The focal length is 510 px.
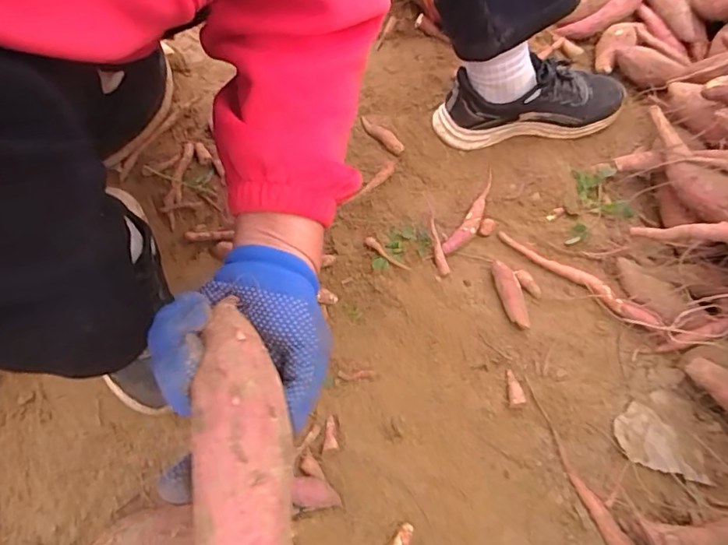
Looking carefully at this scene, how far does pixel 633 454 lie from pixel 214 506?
423 mm

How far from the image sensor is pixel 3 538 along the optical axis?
45.1cm

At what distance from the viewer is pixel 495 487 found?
19.27 inches

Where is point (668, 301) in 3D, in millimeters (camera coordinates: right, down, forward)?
(332, 32, 552)

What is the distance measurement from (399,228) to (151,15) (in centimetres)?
38.0

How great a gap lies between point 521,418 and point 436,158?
349 millimetres

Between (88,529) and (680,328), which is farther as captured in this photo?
(680,328)

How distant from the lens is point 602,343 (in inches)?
21.88

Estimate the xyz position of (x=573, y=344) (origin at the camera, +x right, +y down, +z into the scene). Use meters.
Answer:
(0.229, 0.079, 0.555)

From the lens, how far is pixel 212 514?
0.794ft

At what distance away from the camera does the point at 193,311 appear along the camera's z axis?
0.292 meters

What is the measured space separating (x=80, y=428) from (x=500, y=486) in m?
0.413

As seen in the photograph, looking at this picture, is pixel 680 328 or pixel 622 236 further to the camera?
pixel 622 236

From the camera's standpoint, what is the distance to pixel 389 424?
1.652 feet

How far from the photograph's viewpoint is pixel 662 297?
1.819 feet

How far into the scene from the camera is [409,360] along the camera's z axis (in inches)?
21.17

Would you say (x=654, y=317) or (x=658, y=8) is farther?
(x=658, y=8)

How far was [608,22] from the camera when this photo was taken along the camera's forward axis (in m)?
0.751

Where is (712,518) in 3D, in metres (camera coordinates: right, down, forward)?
(0.321, 0.226, 0.465)

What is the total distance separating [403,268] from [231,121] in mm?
279

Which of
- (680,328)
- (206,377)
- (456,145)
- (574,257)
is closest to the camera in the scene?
(206,377)

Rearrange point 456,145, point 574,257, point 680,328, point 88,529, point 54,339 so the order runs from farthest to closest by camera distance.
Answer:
1. point 456,145
2. point 574,257
3. point 680,328
4. point 88,529
5. point 54,339

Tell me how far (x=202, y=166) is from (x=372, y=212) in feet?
0.774
